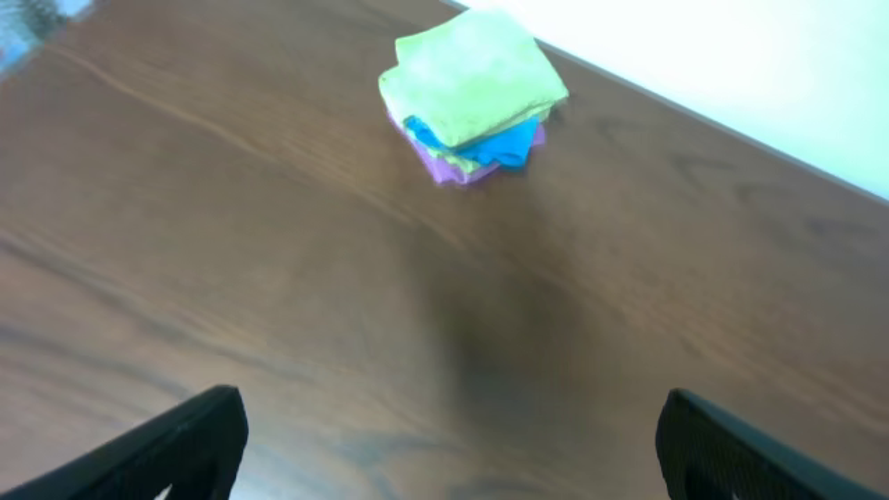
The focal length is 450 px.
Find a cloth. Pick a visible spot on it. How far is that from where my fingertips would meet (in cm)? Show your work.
Where the fingertips would meet: pixel (442, 410), depth ≈ 9.5 cm
Cloth: pixel (474, 81), depth ≈ 44.4 cm
Ahead = object depth - fingertip depth = 44.4 - 9.5 = 34.9 cm
Right of the fingertips ≈ 2.7 cm
Down from the fingertips ≈ -20.1 cm
Total distance = √(ahead² + right² + down²) = √(34.9² + 2.7² + (-20.1)²) = 40.4 cm
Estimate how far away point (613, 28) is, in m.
0.598
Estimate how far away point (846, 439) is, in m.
0.467
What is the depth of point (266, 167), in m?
0.466
